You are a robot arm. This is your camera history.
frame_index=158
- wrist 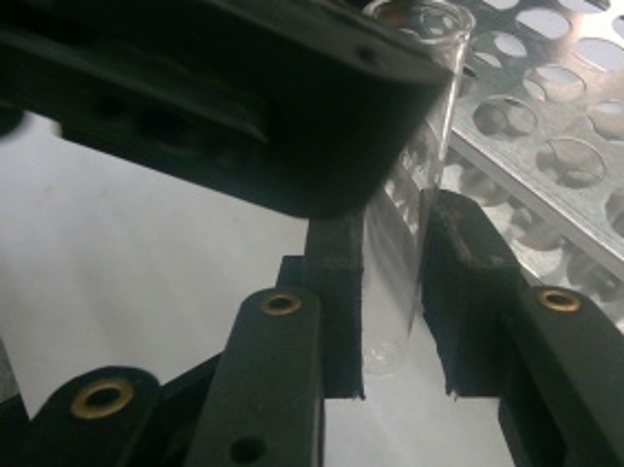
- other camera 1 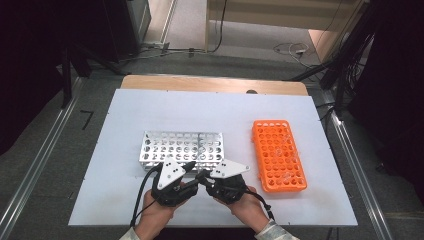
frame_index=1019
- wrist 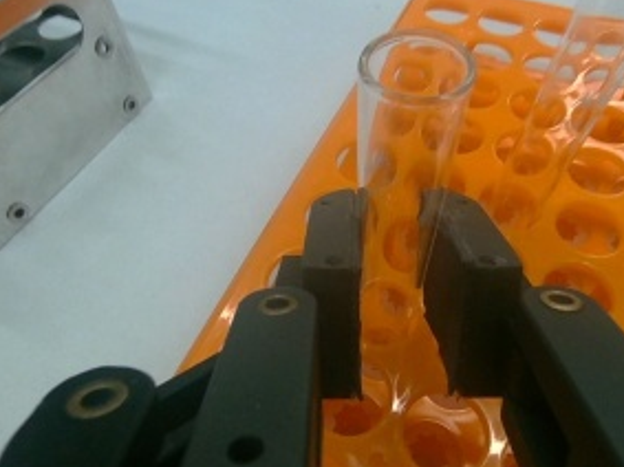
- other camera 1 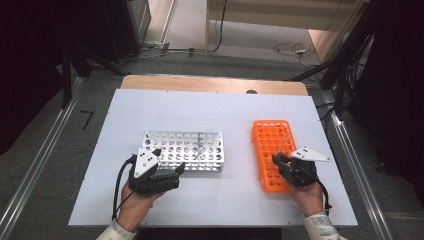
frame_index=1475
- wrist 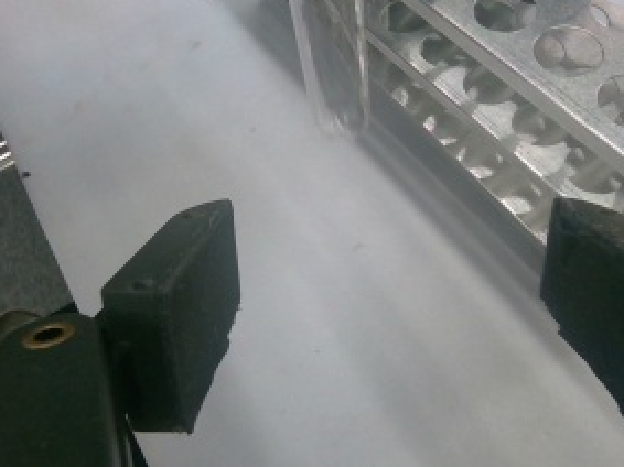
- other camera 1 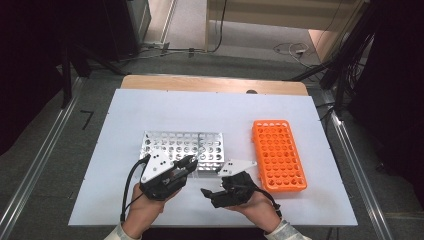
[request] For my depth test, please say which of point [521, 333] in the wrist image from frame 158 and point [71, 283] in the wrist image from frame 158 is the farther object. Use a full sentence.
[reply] Of point [521, 333] in the wrist image from frame 158 and point [71, 283] in the wrist image from frame 158, the one farther from the camera is point [71, 283] in the wrist image from frame 158.
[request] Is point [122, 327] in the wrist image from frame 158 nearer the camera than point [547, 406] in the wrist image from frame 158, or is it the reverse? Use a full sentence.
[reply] Between point [122, 327] in the wrist image from frame 158 and point [547, 406] in the wrist image from frame 158, the one closer to the camera is point [547, 406] in the wrist image from frame 158.
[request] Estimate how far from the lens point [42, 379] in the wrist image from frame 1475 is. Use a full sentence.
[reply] Relative to the camera, point [42, 379] in the wrist image from frame 1475 sits at a depth of 6.3 centimetres.
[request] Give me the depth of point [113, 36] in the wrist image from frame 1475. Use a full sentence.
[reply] In camera coordinates, point [113, 36] in the wrist image from frame 1475 has a depth of 26.8 centimetres.
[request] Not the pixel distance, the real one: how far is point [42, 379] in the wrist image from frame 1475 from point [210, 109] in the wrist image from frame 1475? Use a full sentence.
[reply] Taking depth into account, point [42, 379] in the wrist image from frame 1475 and point [210, 109] in the wrist image from frame 1475 are 18.8 centimetres apart.
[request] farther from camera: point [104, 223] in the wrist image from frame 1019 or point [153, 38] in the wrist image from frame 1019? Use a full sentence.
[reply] Of the pair point [104, 223] in the wrist image from frame 1019 and point [153, 38] in the wrist image from frame 1019, the one farther out is point [153, 38] in the wrist image from frame 1019.
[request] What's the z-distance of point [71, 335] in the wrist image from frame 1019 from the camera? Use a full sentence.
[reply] From where the picture was taken, point [71, 335] in the wrist image from frame 1019 is about 17.5 centimetres away.
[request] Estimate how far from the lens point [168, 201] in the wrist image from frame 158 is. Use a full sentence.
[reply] Along the camera's viewing axis, point [168, 201] in the wrist image from frame 158 is 22.6 centimetres out.
